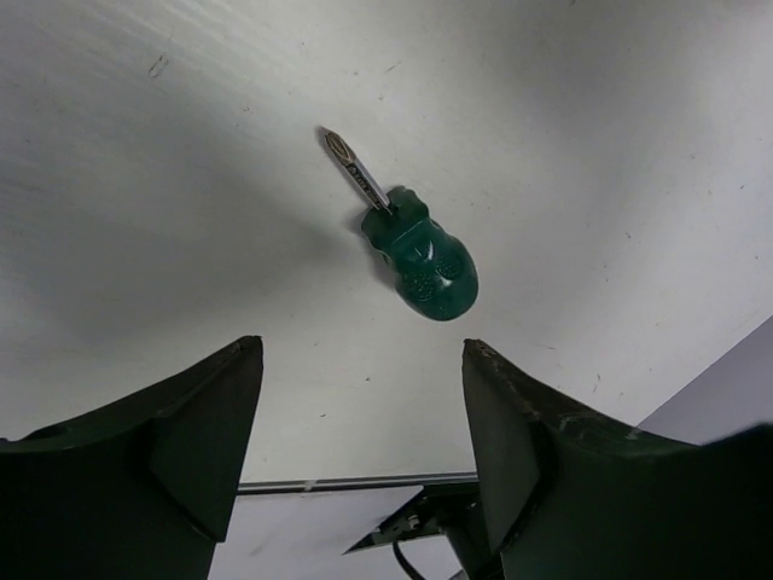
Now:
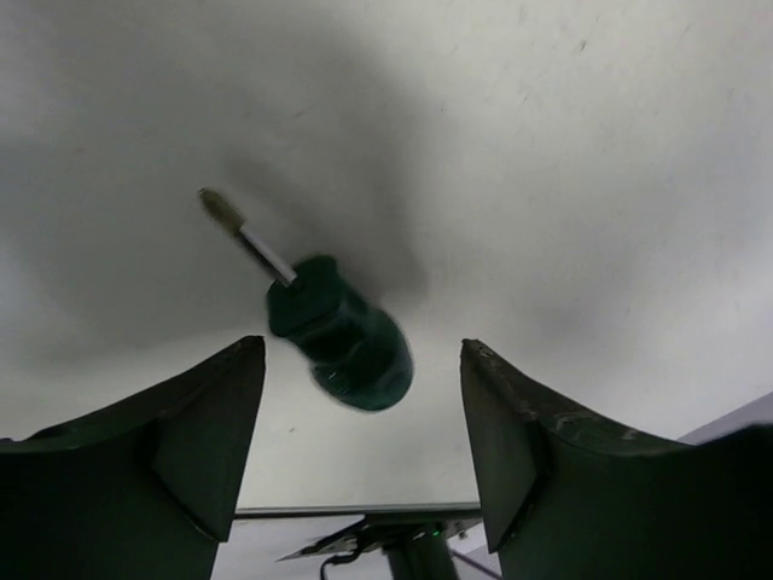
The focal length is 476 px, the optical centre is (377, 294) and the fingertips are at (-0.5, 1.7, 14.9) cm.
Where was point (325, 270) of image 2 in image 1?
[409, 195]
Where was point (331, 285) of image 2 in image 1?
[414, 207]
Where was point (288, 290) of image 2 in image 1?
[382, 215]
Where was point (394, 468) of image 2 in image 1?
[448, 423]
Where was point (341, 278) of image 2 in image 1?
[421, 202]
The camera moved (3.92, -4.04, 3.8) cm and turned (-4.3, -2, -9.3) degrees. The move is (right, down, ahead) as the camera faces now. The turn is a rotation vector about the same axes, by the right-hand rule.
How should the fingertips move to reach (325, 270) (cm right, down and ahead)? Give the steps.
In image 1: (409, 195)
Lens distortion: small
With the camera's turn undone = (409, 195) rotated by (4.3, 2, 9.3) degrees = (445, 165)
Shift in x = 445 - 325 = 120 px
Pixels from centre = 445 - 377 = 68 px
Depth = (focal length * move right - pixels from centre * move ahead) / shift = (476 * 3.92 - 68 * 3.8) / 120 = (1865.92 - 258.4) / 120 = 1607.52 / 120 = 13.4 cm
Right of the camera = (x - centre x) * depth / focal length = (325 - 377) * 13.4 / 476 = -1.5 cm
Down from the camera = (y - centre y) * depth / focal length = (270 - 294) * 13.4 / 476 = -0.7 cm
From the fingertips = (right, down, depth) - fingertips = (-1.5, -0.7, 13.4) - (-0.5, 1.7, 14.9) = (-1.0, -2.4, -1.5) cm
Between the fingers? no
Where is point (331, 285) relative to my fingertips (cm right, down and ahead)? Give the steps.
In image 1: (414, 207)
Lens distortion: small
With the camera's turn undone = (414, 207) rotated by (4.3, 2, 9.3) degrees = (448, 178)
Shift in x = 448 - 331 = 117 px
Pixels from centre = 448 - 377 = 71 px
Depth = (focal length * move right - pixels from centre * move ahead) / shift = (476 * 3.92 - 71 * 3.8) / 117 = (1865.92 - 269.8) / 117 = 1596.12 / 117 = 13.6 cm
Right of the camera = (x - centre x) * depth / focal length = (331 - 377) * 13.6 / 476 = -1.3 cm
Down from the camera = (y - centre y) * depth / focal length = (285 - 294) * 13.6 / 476 = -0.3 cm
From the fingertips = (right, down, depth) - fingertips = (-1.3, -0.3, 13.6) - (-0.5, 1.7, 14.9) = (-0.8, -2.0, -1.3) cm
Between the fingers? no
